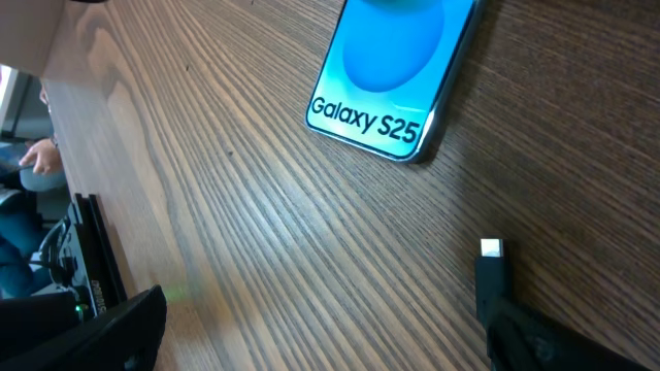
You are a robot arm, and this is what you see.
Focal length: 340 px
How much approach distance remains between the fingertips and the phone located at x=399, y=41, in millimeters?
I'd say 87 millimeters.
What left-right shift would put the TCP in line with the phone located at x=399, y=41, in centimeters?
I'd say 3.1 centimeters to the right.
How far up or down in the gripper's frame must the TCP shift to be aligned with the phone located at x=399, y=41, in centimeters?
Move 6.7 centimeters up.
